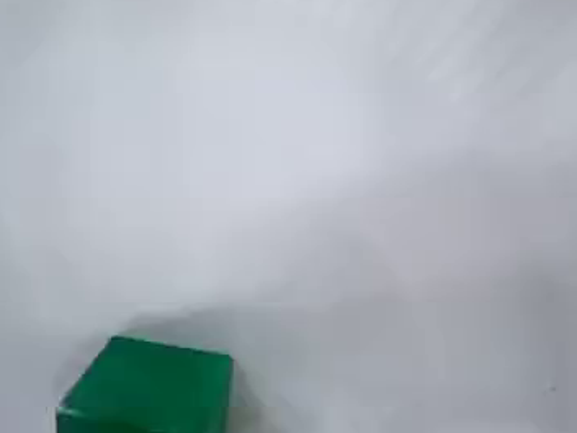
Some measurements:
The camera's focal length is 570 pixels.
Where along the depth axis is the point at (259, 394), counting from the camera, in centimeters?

About 13.5 cm.

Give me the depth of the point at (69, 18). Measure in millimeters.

The point at (69, 18) sits about 114 mm away.

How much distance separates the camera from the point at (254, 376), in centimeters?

Maybe 13.3 cm.

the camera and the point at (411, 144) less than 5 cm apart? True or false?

False

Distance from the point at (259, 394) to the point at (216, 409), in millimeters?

Close to 25 mm.

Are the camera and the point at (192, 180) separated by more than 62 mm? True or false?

True

